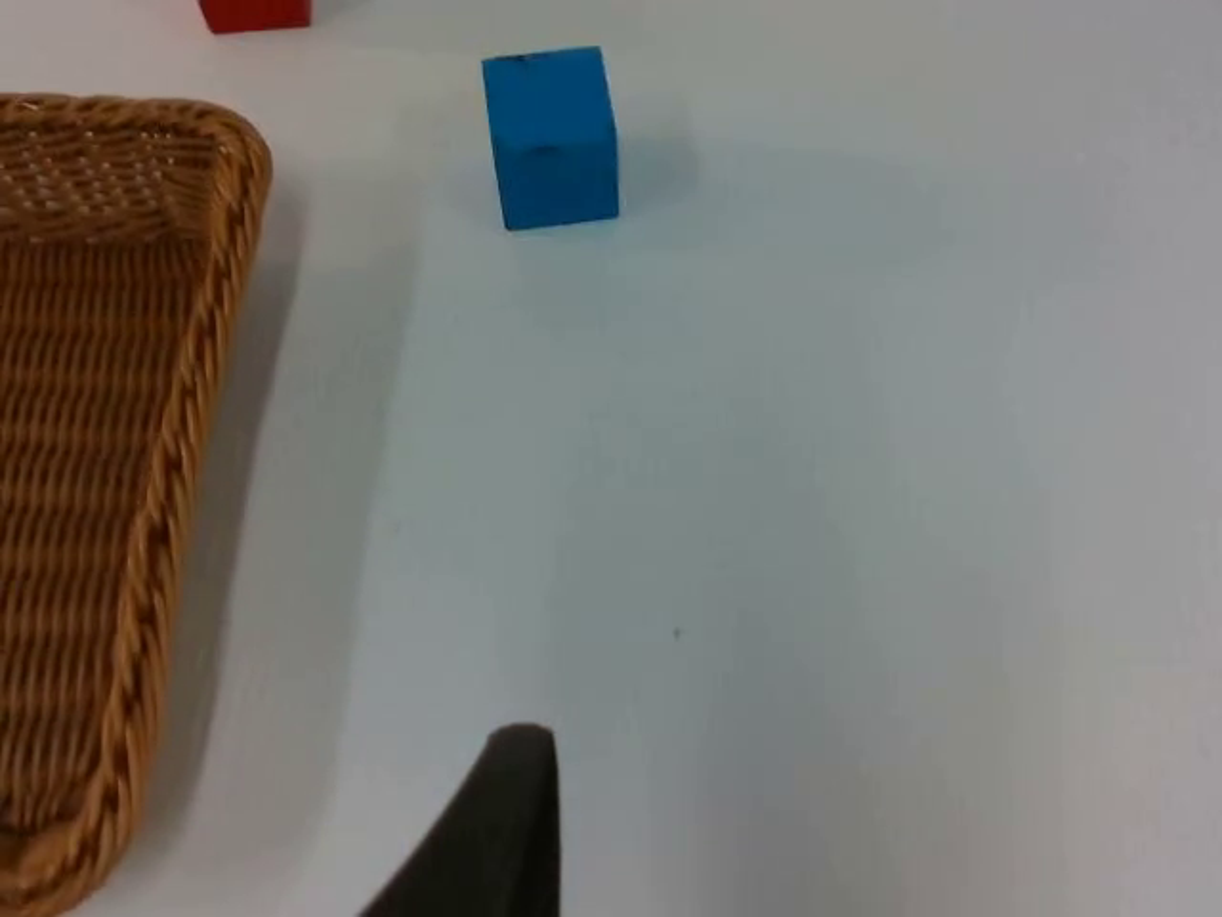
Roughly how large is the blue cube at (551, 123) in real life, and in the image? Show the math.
Actual span ≈ 6.7 cm
Edge pixels: (543, 52), (564, 222)
Apparent span = √((564 - 543)² + (222 - 52)²) = 171 px
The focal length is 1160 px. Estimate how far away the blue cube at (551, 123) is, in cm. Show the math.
Distance from the camera = focal length × actual span / apparent span = 1160 × 6.7 / 171 = 45.5 cm
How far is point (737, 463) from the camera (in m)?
0.442
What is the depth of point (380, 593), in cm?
42.3
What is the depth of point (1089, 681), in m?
0.402
